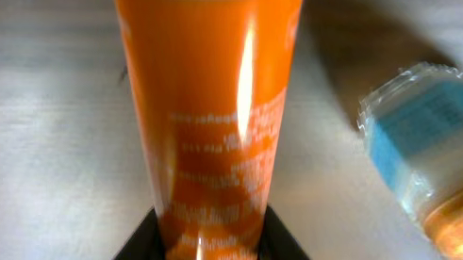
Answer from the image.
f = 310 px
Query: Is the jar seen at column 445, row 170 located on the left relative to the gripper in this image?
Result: no
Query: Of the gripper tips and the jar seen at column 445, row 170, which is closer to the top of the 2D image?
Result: the jar seen at column 445, row 170
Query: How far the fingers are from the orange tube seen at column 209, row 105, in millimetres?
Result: 55
